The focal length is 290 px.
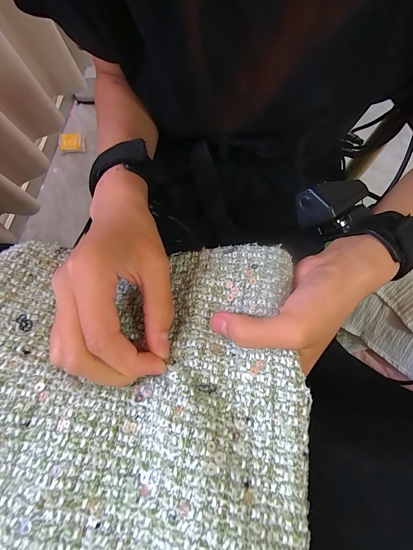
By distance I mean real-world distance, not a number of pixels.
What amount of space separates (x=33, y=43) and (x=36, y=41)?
0.036 feet

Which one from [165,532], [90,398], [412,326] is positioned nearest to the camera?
[165,532]

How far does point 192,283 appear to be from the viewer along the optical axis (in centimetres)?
20.5

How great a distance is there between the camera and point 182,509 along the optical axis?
135mm

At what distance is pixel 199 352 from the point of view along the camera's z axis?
172 millimetres

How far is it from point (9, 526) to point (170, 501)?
72mm

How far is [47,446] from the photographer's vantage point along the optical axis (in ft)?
0.505

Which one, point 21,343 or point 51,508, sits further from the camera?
point 21,343

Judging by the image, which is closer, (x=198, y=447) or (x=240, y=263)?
(x=198, y=447)

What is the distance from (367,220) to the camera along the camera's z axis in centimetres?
22.2

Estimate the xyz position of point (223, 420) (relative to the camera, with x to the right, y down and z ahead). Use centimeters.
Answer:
(1.0, 7.3, 15.4)

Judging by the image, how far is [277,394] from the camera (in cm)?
15.5

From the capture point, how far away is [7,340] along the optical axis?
17.9 centimetres

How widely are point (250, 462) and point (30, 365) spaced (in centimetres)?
12.6

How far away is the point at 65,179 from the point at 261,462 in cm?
115.9

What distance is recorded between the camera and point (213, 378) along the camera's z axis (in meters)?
0.165

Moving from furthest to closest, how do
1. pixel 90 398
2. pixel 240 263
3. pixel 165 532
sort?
pixel 240 263, pixel 90 398, pixel 165 532

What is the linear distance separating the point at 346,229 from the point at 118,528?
219mm

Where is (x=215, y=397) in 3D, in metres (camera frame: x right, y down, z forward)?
(0.005, 0.064, 0.160)

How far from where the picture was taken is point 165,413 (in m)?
0.153

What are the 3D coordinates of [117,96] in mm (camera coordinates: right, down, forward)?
(-83, -170, 273)

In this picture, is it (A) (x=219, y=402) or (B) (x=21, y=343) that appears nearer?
(A) (x=219, y=402)

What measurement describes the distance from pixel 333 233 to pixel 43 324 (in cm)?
21.3
